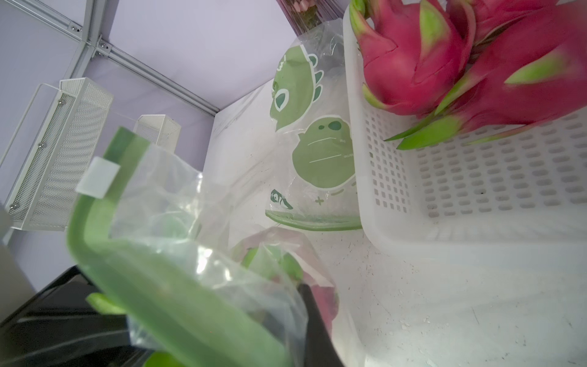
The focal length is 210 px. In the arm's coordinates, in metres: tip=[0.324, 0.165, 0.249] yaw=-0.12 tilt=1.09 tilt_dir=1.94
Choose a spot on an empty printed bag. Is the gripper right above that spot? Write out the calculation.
Empty printed bag: pixel (317, 152)
Going straight down, the gripper lands at: (417, 288)
Gap right in the picture ≈ -0.070 m
Gap up in the picture ≈ 0.165 m
Picture right, in the arm's axes = (cos(yaw), sin(yaw)) = (cos(-0.12), sin(-0.12)) = (0.993, -0.120)
Picture up, in the arm's axes = (-sin(yaw), cos(yaw)) = (0.120, 0.993)
Move = gap right × picture right + gap up × picture up = -0.070 × (0.993, -0.120) + 0.165 × (0.120, 0.993) = (-0.050, 0.172) m
Goal = tip + move = (0.324, 0.165) + (-0.050, 0.172) = (0.274, 0.337) m
Length of the move = √((-0.050)² + 0.172²) = 0.179 m
Lined up (within 0.02 m)? 0.179 ≥ 0.02, so no
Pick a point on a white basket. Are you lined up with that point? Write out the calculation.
White basket: pixel (477, 190)
Going straight down, the gripper lands at: (417, 288)
Gap right in the picture ≈ 0.084 m
Gap up in the picture ≈ 0.097 m
Picture right, in the arm's axes = (cos(yaw), sin(yaw)) = (cos(-0.12), sin(-0.12)) = (0.993, -0.120)
Picture up, in the arm's axes = (-sin(yaw), cos(yaw)) = (0.120, 0.993)
Move = gap right × picture right + gap up × picture up = 0.084 × (0.993, -0.120) + 0.097 × (0.120, 0.993) = (0.095, 0.086) m
Goal = tip + move = (0.324, 0.165) + (0.095, 0.086) = (0.419, 0.251) m
Length of the move = √(0.095² + 0.086²) = 0.128 m
Lined up (within 0.02 m)? 0.128 ≥ 0.02, so no
